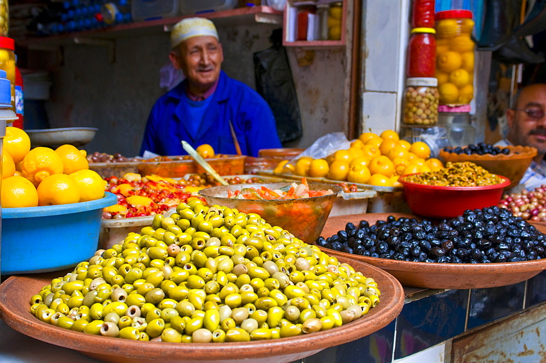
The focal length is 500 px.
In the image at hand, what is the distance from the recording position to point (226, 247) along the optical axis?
3.65 ft

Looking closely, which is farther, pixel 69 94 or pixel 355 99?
pixel 69 94

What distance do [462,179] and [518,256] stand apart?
28.5 inches

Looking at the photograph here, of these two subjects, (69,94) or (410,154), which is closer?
(410,154)

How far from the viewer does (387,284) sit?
1221 millimetres

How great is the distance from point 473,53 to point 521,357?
1905 mm

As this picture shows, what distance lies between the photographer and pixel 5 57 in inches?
53.7

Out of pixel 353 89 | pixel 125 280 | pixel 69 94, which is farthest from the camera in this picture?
pixel 69 94

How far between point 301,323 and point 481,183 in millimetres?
1511

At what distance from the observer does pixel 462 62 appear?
121 inches

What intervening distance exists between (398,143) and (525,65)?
251 cm

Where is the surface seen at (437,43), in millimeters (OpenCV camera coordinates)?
(997, -836, 3061)

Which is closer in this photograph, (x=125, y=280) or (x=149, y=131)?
(x=125, y=280)

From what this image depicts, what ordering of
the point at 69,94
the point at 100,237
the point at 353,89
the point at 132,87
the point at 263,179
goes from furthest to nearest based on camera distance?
the point at 69,94 > the point at 132,87 > the point at 353,89 > the point at 263,179 > the point at 100,237

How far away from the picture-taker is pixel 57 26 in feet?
20.4

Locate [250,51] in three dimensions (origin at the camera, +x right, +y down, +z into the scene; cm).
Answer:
(-22, -124, 479)

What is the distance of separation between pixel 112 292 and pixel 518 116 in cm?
301

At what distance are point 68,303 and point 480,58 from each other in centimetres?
339

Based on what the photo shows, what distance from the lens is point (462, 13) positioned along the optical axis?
299 centimetres

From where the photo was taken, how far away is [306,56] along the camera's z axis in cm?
427

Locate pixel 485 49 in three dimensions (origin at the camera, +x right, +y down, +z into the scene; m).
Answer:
(1.37, -0.85, 3.25)

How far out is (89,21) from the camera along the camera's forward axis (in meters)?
5.78

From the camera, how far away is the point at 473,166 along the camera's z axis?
2.35m
